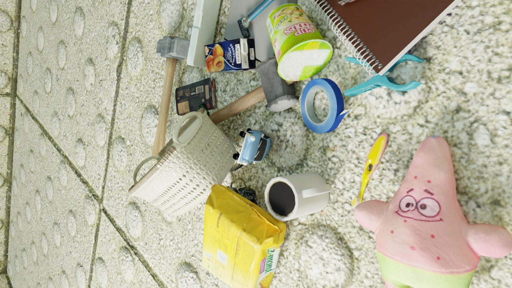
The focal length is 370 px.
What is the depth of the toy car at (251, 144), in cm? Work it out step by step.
Edges: (255, 130), (245, 165)
Real span across the view ≈ 6.9 cm
Span in the image = √((255 − 245)² + (165 − 130)²) = 36 px
Distance = focal length × real span / span in the image = 370 × 6.9 / 36 = 70.9 cm
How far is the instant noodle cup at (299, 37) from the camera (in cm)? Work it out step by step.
Edges: (268, 14), (316, 74)
Real span across the view ≈ 13.2 cm
Span in the image = √((316 − 268)² + (74 − 14)²) = 77 px
Distance = focal length × real span / span in the image = 370 × 13.2 / 77 = 63.4 cm
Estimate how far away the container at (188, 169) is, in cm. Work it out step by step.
Edges: (206, 113), (133, 196)
Real span across the view ≈ 23.8 cm
Span in the image = √((206 − 133)² + (196 − 113)²) = 111 px
Distance = focal length × real span / span in the image = 370 × 23.8 / 111 = 79.3 cm
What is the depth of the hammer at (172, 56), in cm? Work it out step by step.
Edges: (179, 37), (152, 156)
Real span across the view ≈ 31.4 cm
Span in the image = √((179 − 152)² + (156 − 37)²) = 122 px
Distance = focal length × real span / span in the image = 370 × 31.4 / 122 = 95.2 cm
